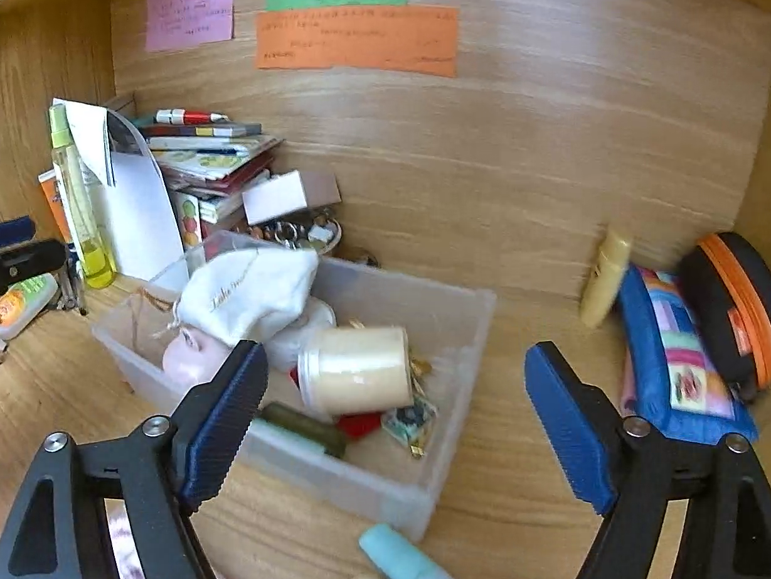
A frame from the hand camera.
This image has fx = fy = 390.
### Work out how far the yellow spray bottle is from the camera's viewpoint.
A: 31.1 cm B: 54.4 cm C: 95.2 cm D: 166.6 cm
A

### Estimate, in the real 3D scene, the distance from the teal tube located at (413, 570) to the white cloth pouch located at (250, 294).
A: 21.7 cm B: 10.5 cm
A

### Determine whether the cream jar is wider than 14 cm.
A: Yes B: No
B

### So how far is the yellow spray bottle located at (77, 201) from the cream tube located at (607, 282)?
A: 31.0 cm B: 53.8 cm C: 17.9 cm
B

